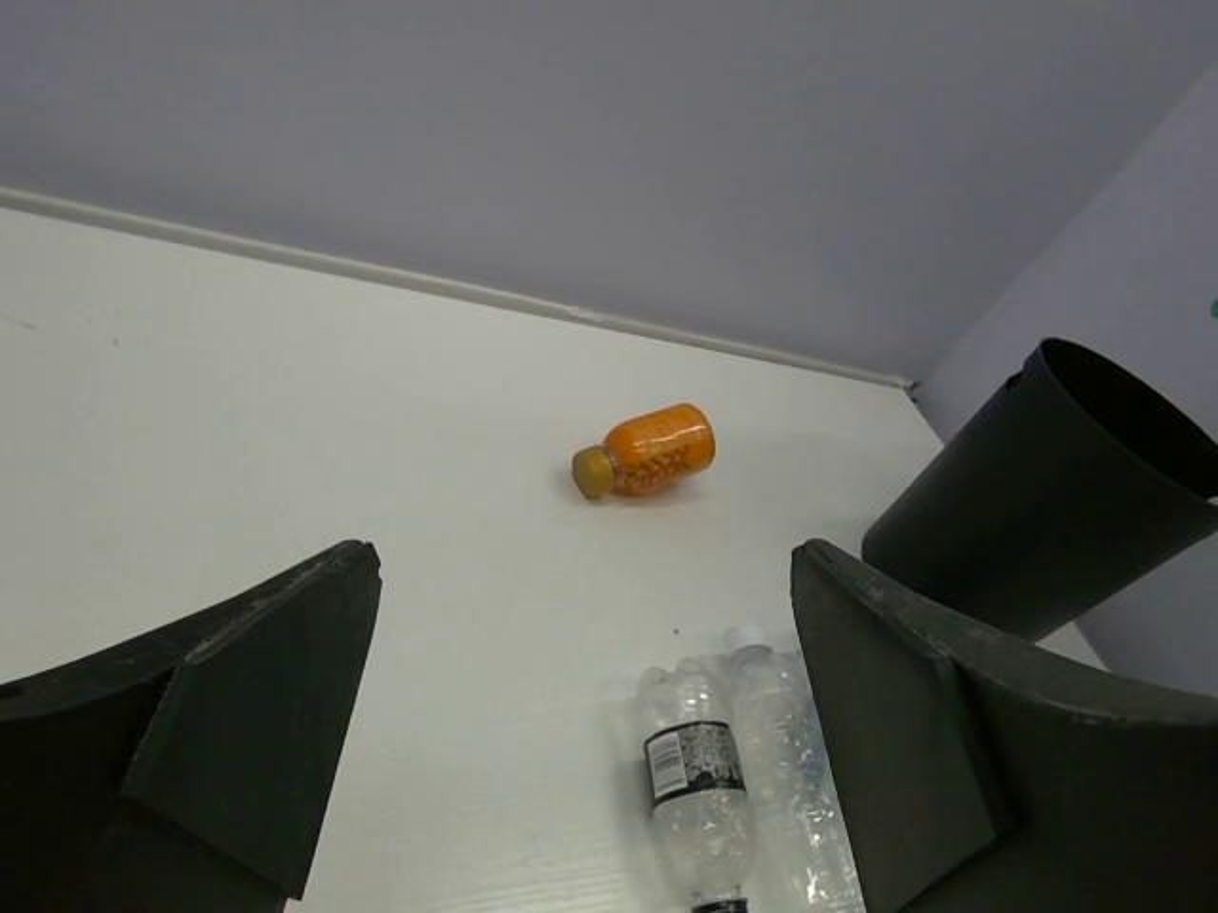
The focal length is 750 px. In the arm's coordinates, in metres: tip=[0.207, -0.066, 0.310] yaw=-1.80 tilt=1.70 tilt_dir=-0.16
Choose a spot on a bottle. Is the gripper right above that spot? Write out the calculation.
Bottle: pixel (699, 803)
Going straight down, the gripper lands: below the image
Error right in the image ≈ 0.173 m
Error up in the image ≈ 0.081 m
Image right, in the arm's axes = (cos(yaw), sin(yaw)) = (cos(-1.80), sin(-1.80)) = (-0.227, -0.974)
Image up, in the arm's axes = (-sin(yaw), cos(yaw)) = (0.974, -0.227)
Move = error right × image right + error up × image up = 0.173 × (-0.227, -0.974) + 0.081 × (0.974, -0.227) = (0.040, -0.187) m
Target = tip + move = (0.207, -0.066) + (0.040, -0.187) = (0.247, -0.253) m
Distance to move = √(0.040² + (-0.187)²) = 0.191 m
Lined up (within 0.02 m)? 0.191 ≥ 0.02, so no
